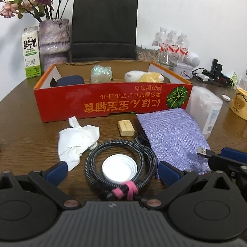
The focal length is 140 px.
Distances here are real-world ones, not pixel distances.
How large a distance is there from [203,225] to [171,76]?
37.9 cm

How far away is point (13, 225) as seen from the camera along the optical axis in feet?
0.10

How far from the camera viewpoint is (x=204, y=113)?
0.694 feet

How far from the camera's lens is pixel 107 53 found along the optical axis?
1.696ft

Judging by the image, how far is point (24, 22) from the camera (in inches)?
16.57

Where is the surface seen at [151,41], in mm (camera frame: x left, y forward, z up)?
(-147, 617, 407)

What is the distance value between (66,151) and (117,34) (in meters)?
0.49

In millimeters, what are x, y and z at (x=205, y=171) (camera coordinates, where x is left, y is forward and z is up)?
(-117, 168, -66)

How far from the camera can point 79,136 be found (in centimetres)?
19.0

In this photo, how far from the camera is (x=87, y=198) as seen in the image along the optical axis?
0.460 ft

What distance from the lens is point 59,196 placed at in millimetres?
61

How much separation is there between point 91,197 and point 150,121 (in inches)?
5.89

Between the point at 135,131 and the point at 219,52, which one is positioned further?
the point at 219,52

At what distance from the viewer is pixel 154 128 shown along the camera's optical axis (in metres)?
0.22

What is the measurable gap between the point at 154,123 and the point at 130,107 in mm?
70

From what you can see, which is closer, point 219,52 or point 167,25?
point 167,25

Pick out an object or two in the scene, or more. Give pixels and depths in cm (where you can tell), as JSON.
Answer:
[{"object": "coiled braided cable", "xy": [150, 158]}, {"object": "crumpled tissue", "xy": [76, 140], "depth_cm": 18.6}, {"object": "tan block", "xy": [126, 128], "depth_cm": 23.3}, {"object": "red cardboard box", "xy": [114, 104], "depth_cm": 26.4}, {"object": "wooden table", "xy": [19, 123], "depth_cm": 23.8}]
